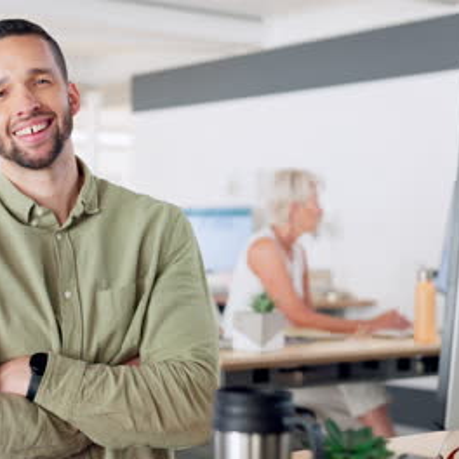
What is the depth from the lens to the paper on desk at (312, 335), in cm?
442.2
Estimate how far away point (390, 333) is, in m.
4.488
